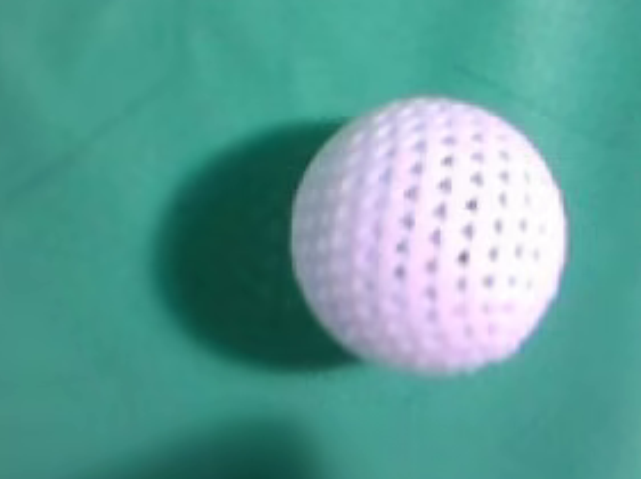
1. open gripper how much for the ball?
About 3.8 cm.
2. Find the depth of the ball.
14.5 cm, roughly.
